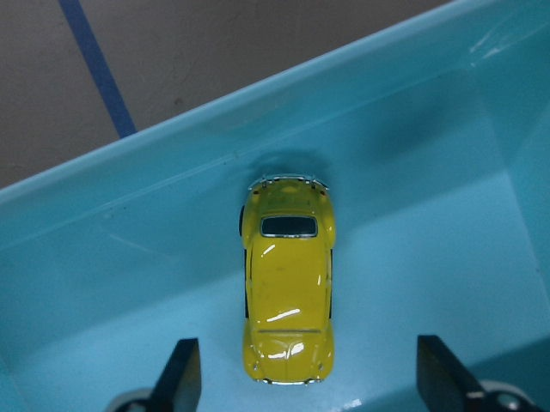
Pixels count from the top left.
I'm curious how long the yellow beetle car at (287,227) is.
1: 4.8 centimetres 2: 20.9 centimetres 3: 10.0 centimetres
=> 3: 10.0 centimetres
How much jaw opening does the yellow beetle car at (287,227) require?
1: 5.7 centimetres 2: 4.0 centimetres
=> 2: 4.0 centimetres
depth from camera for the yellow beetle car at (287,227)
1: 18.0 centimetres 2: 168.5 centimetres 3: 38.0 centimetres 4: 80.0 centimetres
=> 1: 18.0 centimetres
